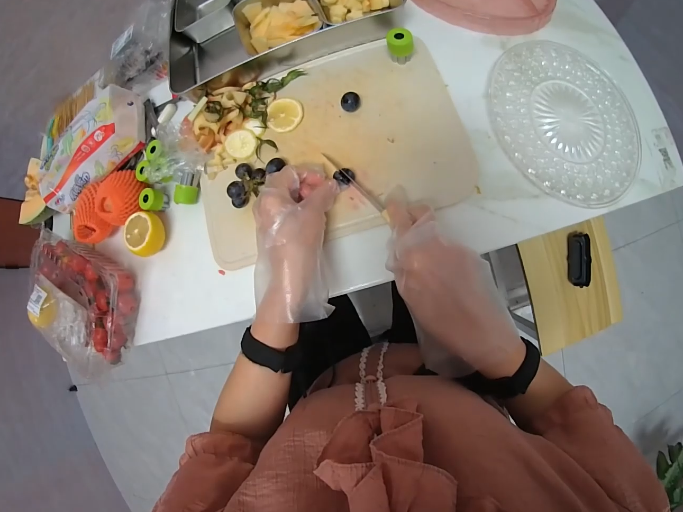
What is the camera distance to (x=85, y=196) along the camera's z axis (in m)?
0.373

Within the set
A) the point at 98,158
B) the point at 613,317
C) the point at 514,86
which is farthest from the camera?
the point at 613,317

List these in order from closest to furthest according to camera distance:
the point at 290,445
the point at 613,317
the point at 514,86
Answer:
1. the point at 290,445
2. the point at 514,86
3. the point at 613,317

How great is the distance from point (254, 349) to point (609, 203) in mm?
445

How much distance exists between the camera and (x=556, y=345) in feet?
1.834

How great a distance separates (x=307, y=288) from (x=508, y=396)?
23.2 cm

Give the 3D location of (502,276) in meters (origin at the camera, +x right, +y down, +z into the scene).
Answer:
(0.502, 0.063, 0.929)

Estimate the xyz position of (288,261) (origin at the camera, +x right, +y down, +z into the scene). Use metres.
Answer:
(-0.049, 0.005, 0.302)

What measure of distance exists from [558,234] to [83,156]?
87.8 cm

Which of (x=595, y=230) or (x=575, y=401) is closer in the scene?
(x=575, y=401)

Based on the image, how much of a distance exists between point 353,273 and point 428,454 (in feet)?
0.711

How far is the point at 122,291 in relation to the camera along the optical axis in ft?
1.310

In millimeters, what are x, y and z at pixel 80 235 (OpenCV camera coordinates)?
(-392, -34, 374)

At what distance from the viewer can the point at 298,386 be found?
0.439 metres

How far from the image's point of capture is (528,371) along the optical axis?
0.270 m

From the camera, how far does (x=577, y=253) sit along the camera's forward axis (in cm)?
56.0

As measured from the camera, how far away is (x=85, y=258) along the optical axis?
1.196 ft

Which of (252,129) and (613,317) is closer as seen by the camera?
(252,129)

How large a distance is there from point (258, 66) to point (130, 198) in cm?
24.8

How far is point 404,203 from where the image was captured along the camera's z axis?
0.318 metres

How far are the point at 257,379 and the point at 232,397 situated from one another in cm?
3.9

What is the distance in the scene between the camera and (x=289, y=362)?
339 mm

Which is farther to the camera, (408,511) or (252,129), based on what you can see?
(252,129)
